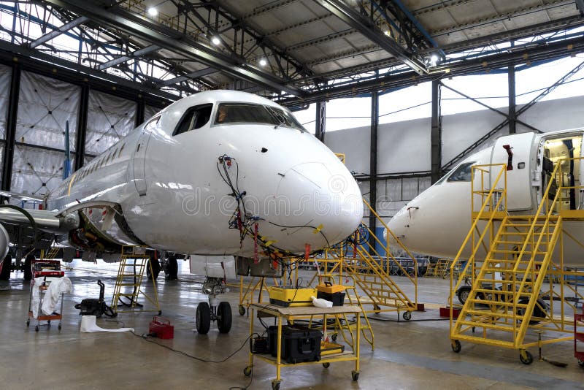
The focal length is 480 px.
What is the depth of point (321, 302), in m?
5.926
